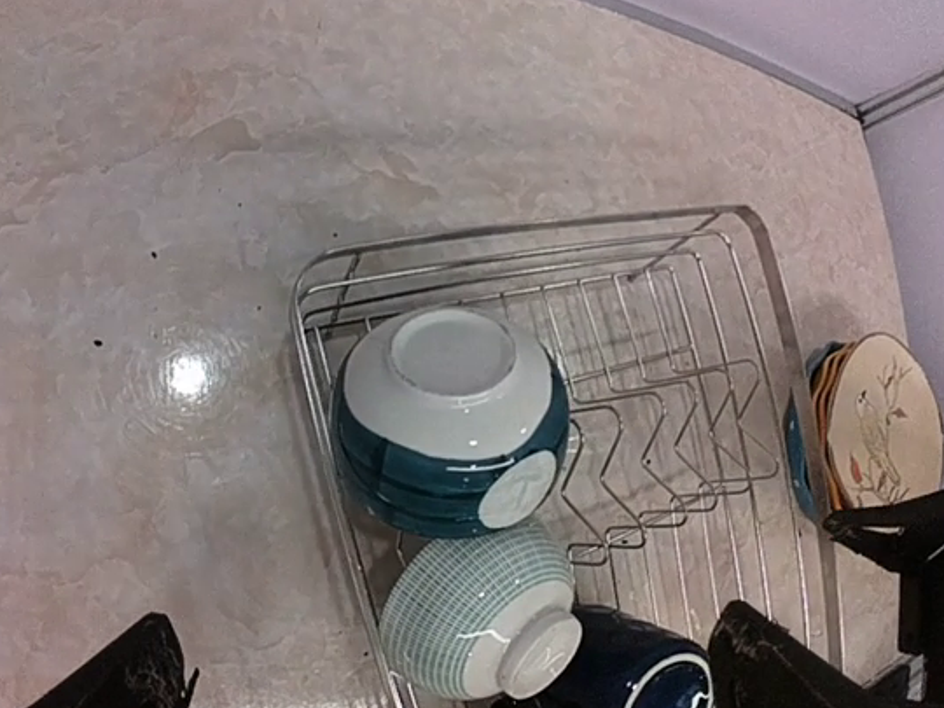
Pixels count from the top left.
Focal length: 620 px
Which is farther from the robot gripper's fingertips: the dish rack at [663, 317], or the white-lined teal bowl at [479, 623]? Return JSON. Answer: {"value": "dish rack"}
For a robot that picked up the glossy navy mug, which way would it carry it to reach the white-lined teal bowl at [479, 623], left or right in the frame? Return JSON. Answer: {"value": "left"}
If the glossy navy mug stays put, does the dish rack at [663, 317] need a nudge closer to the camera or farther from the camera to meet it? Return JSON. Answer: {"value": "closer"}
The dish rack at [663, 317] won't move. To reach it, does the glossy navy mug go up or down in the image? Return JSON. Answer: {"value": "up"}
